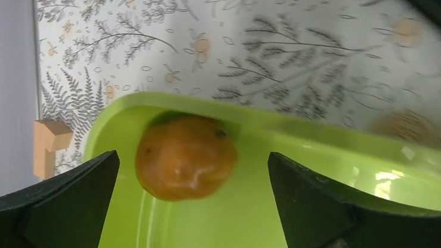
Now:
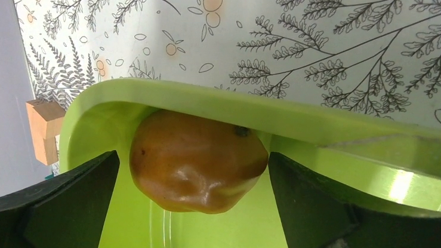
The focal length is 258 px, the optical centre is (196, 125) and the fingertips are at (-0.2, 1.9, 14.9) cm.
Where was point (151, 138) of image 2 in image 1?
[155, 140]
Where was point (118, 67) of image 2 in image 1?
[125, 91]
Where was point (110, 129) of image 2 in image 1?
[125, 135]
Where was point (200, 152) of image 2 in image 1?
[192, 149]
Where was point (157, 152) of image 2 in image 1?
[159, 150]
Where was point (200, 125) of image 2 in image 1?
[193, 129]
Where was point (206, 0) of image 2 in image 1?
[197, 44]
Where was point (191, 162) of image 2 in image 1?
[185, 157]
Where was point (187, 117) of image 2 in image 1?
[184, 123]
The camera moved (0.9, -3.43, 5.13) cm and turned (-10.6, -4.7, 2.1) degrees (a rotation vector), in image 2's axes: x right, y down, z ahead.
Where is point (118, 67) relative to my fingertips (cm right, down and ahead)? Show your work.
Same point in image 1: (125, 91)
Lens distortion: small
Without the rotation = (125, 91) rotated by (10.6, 4.7, -2.1) degrees = (143, 44)
Shift in x = 143 − 118 = 25 px
Pixels from centre = 143 − 196 = -53 px
Depth = (focal length × move right − pixels from centre × move ahead) / shift = (258 × 0.9 − (-53) × 5.13) / 25 = (232.2 − (-271.89)) / 25 = 504.09 / 25 = 20.2 cm
Right of the camera = (x − centre x) × depth / focal length = (118 − 196) × 20.2 / 258 = -6.1 cm
Down from the camera = (y − centre y) × depth / focal length = (67 − 125) × 20.2 / 258 = -4.5 cm
From the fingertips = (right, down, depth) − fingertips = (-6.1, -4.5, 20.2) − (-0.2, 1.9, 14.9) = (-5.9, -6.4, 5.3) cm
If I closed now, would that point be between the fingertips? no
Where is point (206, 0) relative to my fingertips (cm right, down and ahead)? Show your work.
Same point in image 1: (197, 44)
Lens distortion: small, but the parallax is too slight for a reliable depth
Depth by eye ≈ 15.1 cm
Right of the camera = (x − centre x) × depth / focal length = (206 − 196) × 15.1 / 258 = 0.6 cm
Down from the camera = (y − centre y) × depth / focal length = (0 − 125) × 15.1 / 258 = -7.3 cm
From the fingertips = (right, down, depth) − fingertips = (0.6, -7.3, 15.1) − (-0.2, 1.9, 14.9) = (0.8, -9.2, 0.2) cm
If I closed now, would that point be between the fingertips? no
